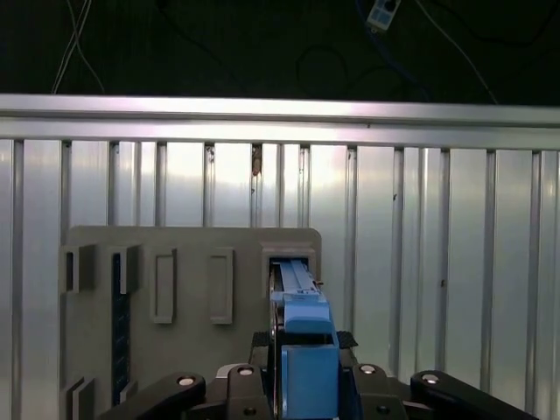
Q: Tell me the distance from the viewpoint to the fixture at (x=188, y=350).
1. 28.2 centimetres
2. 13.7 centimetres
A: 1
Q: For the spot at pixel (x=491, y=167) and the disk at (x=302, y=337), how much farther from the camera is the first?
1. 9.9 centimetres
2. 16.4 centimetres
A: 2
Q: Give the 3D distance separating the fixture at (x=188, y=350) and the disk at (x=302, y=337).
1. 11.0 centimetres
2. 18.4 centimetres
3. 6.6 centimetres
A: 2
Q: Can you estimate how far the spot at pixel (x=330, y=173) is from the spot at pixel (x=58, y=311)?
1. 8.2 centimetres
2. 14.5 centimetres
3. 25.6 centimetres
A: 3
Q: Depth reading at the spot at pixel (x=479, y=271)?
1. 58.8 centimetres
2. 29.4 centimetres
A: 2
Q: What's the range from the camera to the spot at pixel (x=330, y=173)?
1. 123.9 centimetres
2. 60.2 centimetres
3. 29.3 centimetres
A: 3
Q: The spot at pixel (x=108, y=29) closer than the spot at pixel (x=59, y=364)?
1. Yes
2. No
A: 2
